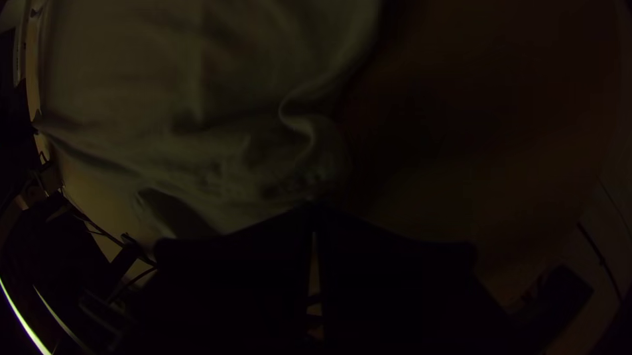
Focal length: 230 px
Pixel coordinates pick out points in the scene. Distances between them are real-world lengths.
The point at (142, 63) and the point at (389, 126) sit about 177 mm from each other.
The z-distance from the camera to the point at (485, 134) is 109 mm.
Along the camera's viewing axis, the point at (268, 152) is 112 mm out.
The range from the camera to the point at (130, 142) is 147 mm.
Looking through the camera, the point at (142, 63) is about 115 mm away.
